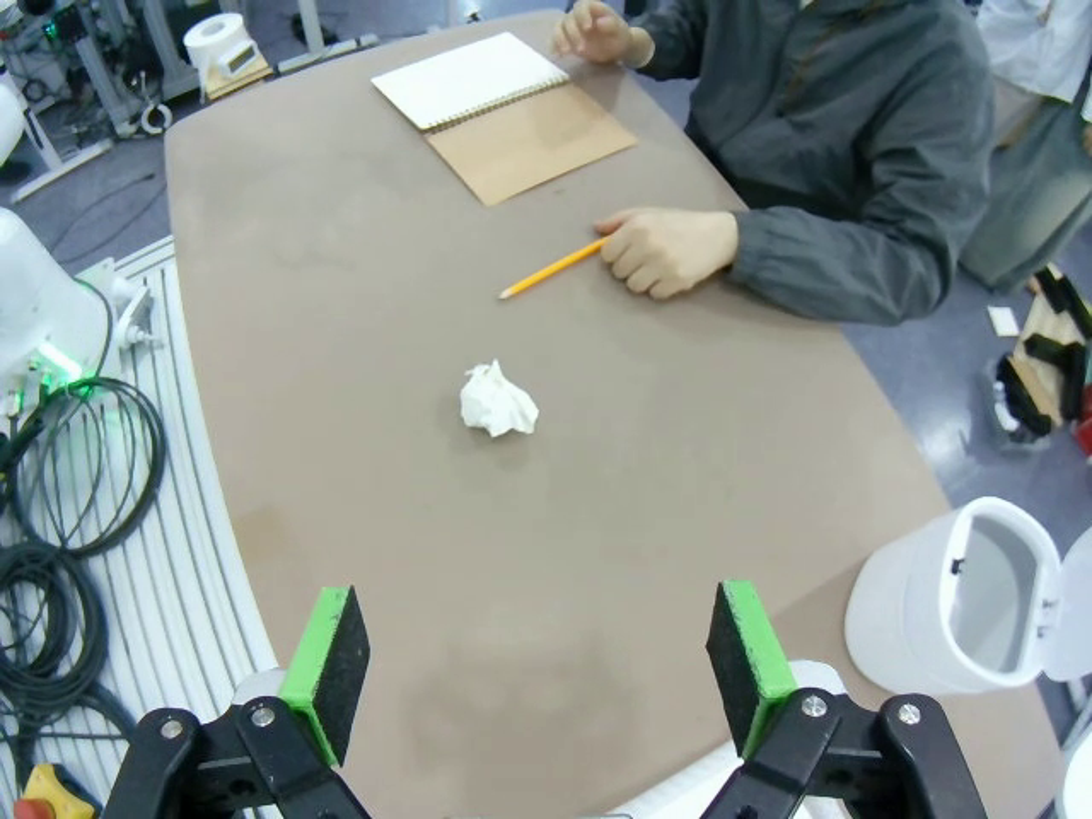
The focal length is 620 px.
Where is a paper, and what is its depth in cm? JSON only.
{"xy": [499, 408], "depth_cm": 48.2}
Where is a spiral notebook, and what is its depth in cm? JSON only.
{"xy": [505, 118], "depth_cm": 66.5}
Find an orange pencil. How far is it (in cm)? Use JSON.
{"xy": [582, 255], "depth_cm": 58.4}
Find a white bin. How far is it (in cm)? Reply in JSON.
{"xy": [964, 606], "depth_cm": 43.6}
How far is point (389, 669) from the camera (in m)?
0.430
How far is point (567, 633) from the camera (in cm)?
45.0
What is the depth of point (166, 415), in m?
0.650
